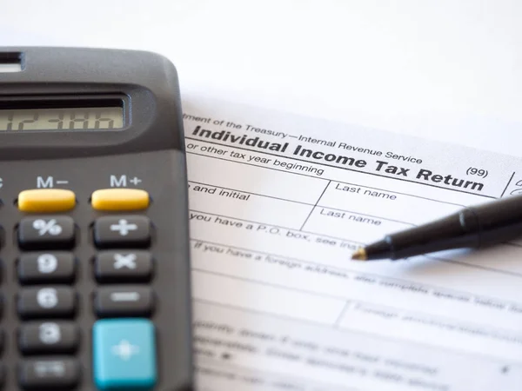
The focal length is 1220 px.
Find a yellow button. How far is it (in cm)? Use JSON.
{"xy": [46, 200], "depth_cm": 24.6}
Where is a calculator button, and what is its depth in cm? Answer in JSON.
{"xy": [49, 337], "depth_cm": 22.4}
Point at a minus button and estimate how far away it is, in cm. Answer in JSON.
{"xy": [123, 301], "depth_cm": 23.0}
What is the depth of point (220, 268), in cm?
24.9
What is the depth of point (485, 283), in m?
0.248
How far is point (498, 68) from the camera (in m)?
0.319
